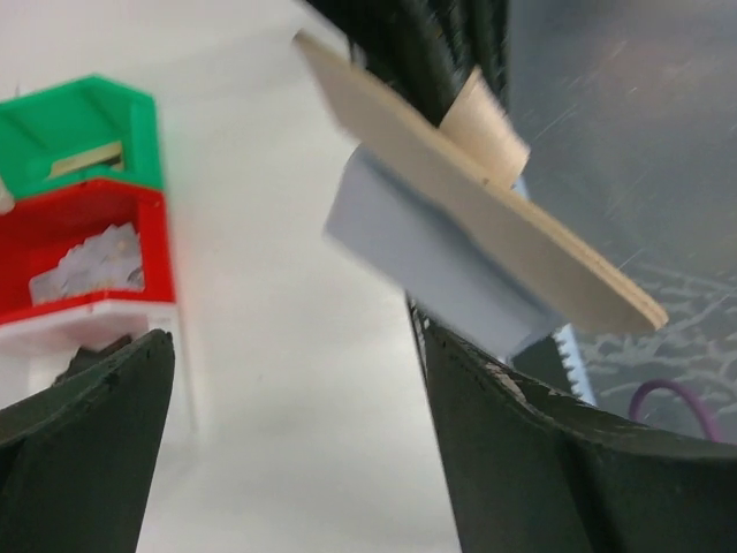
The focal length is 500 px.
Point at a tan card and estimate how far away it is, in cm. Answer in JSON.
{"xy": [536, 248], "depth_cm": 11.0}
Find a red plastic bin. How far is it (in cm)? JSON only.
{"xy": [17, 242], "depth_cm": 51.4}
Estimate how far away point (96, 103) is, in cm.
52.1
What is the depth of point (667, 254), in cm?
42.9
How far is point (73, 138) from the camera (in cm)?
55.5
